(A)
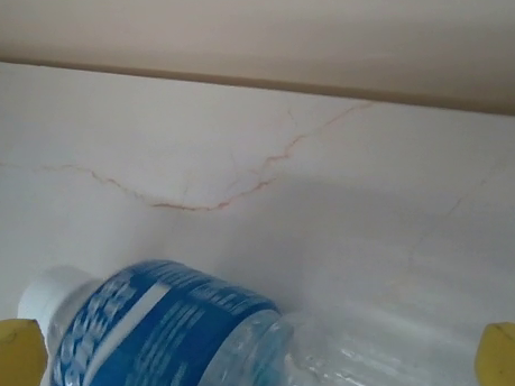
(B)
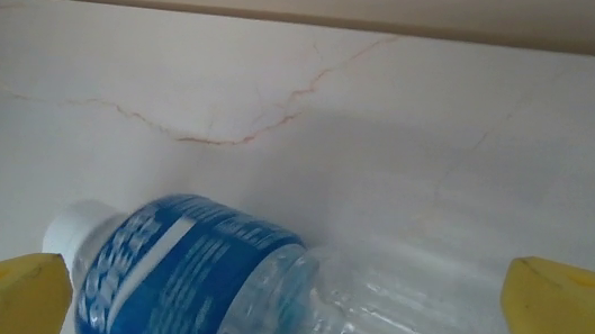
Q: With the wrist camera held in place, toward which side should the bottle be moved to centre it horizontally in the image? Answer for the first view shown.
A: right
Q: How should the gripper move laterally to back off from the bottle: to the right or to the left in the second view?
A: right
